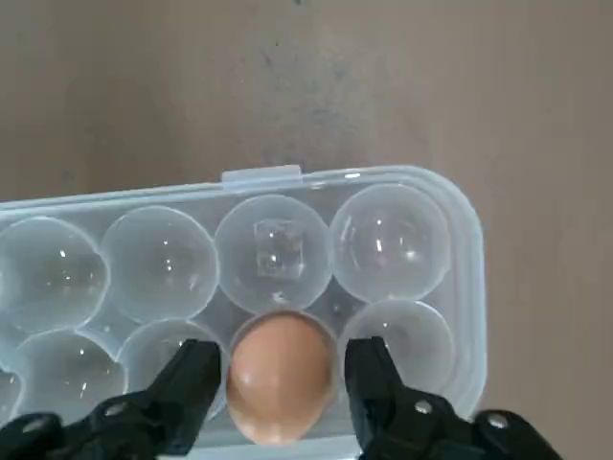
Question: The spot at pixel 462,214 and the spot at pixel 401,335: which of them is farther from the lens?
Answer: the spot at pixel 401,335

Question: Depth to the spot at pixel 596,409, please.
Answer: 18.5 cm

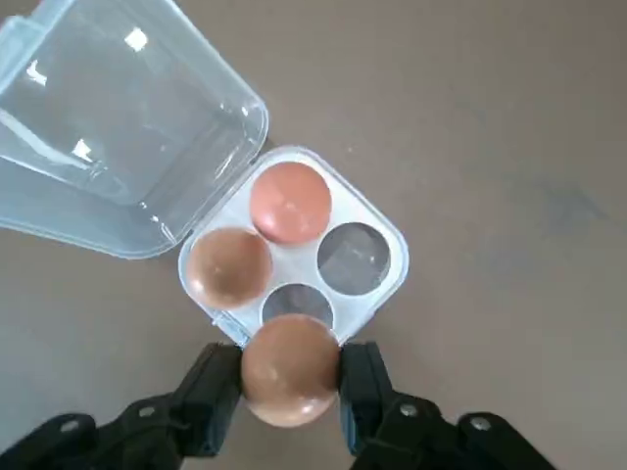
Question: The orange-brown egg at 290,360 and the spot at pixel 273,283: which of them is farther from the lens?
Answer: the spot at pixel 273,283

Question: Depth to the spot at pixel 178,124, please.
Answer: 18.7 cm

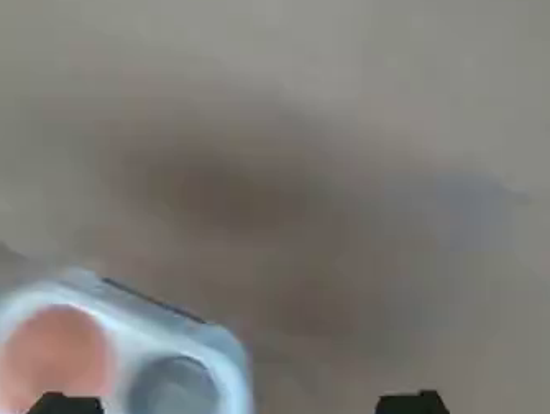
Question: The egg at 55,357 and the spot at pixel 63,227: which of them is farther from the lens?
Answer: the spot at pixel 63,227

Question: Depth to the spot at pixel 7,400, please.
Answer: 22.3 cm

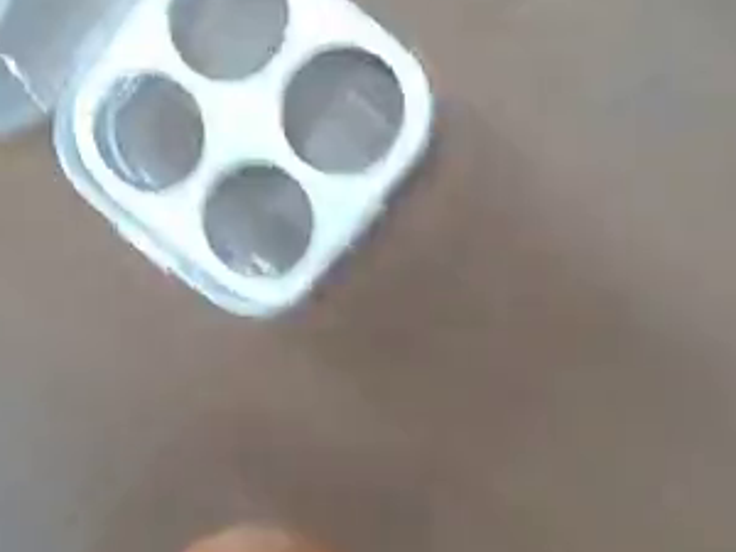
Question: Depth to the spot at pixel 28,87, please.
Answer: 30.7 cm

